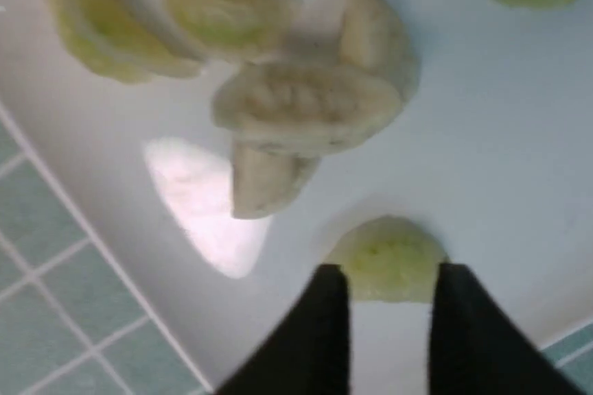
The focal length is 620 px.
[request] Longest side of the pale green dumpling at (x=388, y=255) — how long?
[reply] It measures roughly 4.8 centimetres.
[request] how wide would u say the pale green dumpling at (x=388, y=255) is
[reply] 3.4 centimetres or so.
